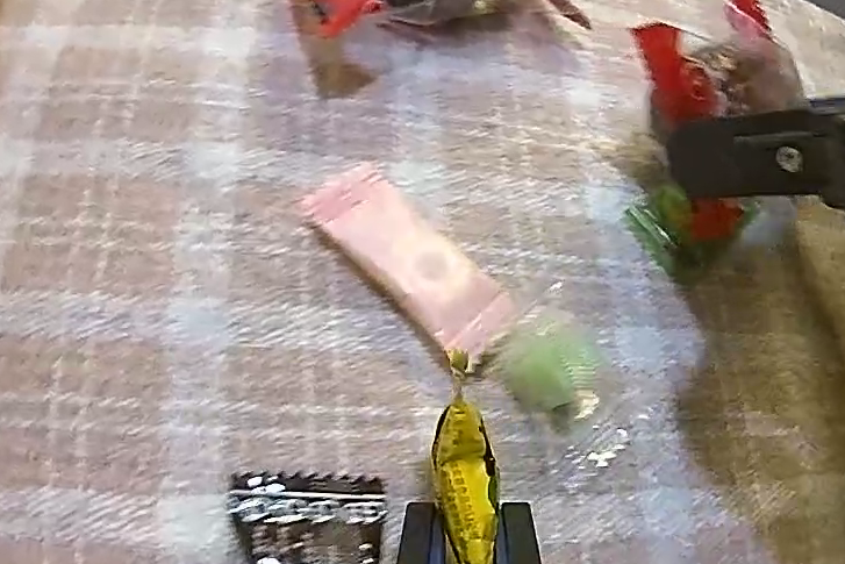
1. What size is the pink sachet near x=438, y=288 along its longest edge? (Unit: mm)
49 millimetres.
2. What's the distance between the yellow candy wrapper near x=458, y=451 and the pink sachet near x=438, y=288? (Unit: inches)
Approximately 1.4 inches.
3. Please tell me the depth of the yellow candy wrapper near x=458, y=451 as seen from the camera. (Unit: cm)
It's roughly 12.5 centimetres from the lens.
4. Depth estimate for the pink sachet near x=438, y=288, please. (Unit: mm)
I'd estimate 145 millimetres.
